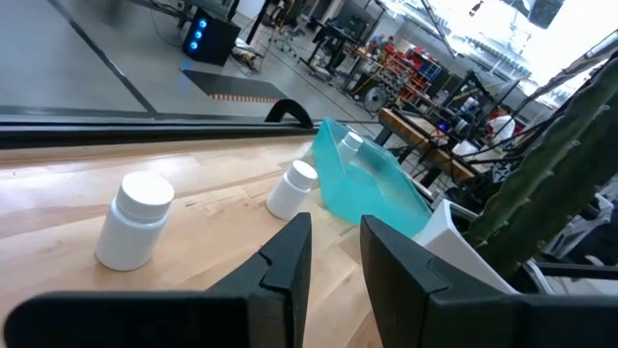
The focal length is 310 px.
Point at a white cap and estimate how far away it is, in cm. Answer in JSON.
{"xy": [145, 197], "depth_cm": 21.7}
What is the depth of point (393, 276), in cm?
7.4
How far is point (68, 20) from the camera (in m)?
2.562
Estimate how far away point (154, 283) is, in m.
0.250
